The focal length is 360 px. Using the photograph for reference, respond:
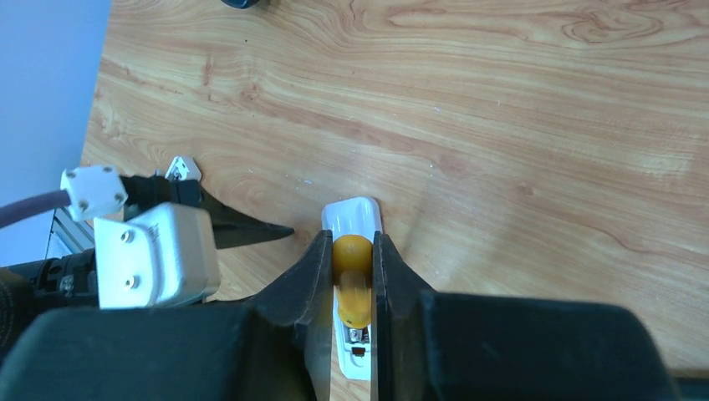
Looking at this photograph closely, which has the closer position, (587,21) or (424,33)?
(587,21)

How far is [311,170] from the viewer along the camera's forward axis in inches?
12.51

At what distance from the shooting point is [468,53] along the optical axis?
0.798ft

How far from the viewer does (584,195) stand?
201 millimetres

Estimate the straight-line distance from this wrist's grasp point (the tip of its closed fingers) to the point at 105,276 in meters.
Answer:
0.101

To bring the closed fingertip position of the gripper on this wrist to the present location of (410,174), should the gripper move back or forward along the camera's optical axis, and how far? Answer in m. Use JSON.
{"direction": "forward", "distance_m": 0.114}

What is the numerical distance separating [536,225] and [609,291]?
50 mm

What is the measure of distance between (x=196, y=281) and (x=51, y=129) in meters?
0.668

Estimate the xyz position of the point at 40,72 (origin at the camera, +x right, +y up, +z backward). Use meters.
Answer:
(-0.506, 0.206, -0.579)

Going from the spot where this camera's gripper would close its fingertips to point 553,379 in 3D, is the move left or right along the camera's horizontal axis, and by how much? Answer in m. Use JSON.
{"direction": "right", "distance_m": 0.023}

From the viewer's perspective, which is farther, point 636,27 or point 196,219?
point 636,27

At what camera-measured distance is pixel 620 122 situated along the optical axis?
19.3 centimetres

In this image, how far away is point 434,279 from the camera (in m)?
0.248

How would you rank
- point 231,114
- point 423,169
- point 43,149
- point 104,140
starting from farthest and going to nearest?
point 43,149
point 104,140
point 231,114
point 423,169

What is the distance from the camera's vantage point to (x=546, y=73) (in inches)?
8.48

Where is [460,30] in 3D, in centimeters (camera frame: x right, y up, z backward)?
(7.6, 11.7, -24.7)

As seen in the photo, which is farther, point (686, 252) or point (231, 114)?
point (231, 114)

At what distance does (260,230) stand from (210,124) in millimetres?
192

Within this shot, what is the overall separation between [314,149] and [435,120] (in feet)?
0.365

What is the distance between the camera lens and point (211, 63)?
0.414 m

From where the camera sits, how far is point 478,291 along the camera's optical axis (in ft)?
0.758

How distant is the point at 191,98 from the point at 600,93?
41.2 cm

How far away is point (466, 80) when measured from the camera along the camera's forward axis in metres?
0.243

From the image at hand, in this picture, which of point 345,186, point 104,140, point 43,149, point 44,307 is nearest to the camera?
point 44,307

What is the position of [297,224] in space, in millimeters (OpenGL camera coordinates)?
(-48, -23, -324)

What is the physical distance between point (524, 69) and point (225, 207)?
218 millimetres

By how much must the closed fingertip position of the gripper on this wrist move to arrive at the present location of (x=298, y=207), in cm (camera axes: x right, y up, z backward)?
(-4.2, 1.0, -17.5)
